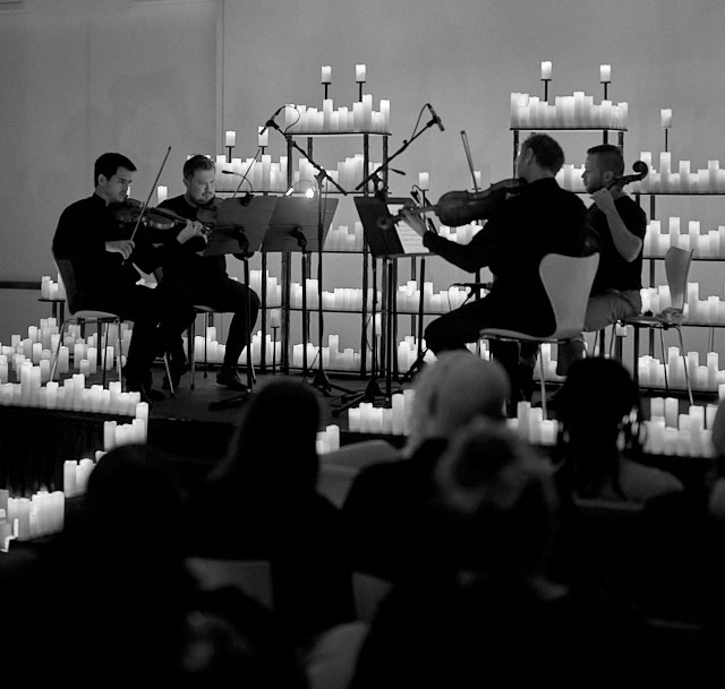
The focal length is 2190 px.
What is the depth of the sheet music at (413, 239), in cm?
1140.0
